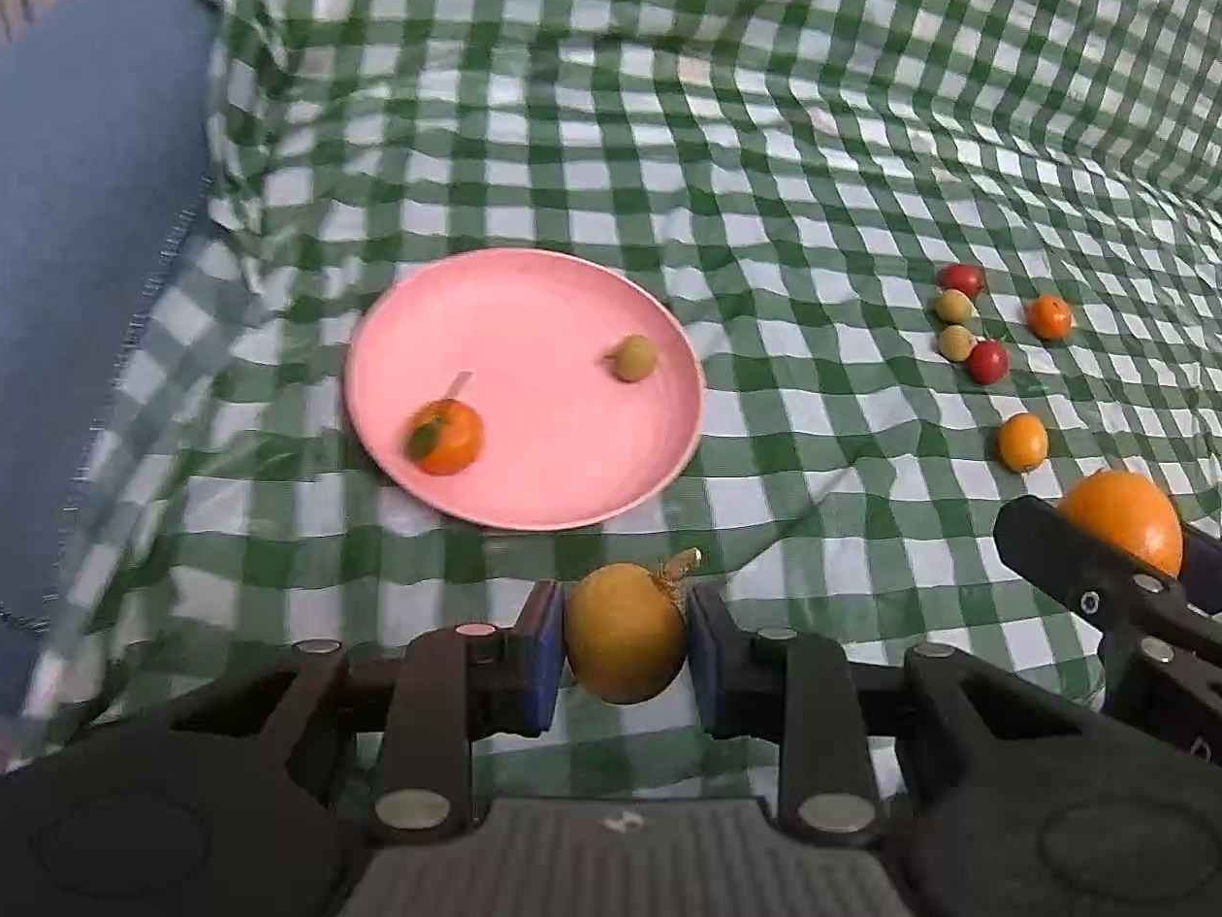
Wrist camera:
How far away from the viewer does the brownish-yellow round fruit @ column 624, row 625 sit? Answer: Its depth is about 13.1 cm.
What would you say the width of the pink plate @ column 580, row 445 is? Answer: Just about 19.9 cm.
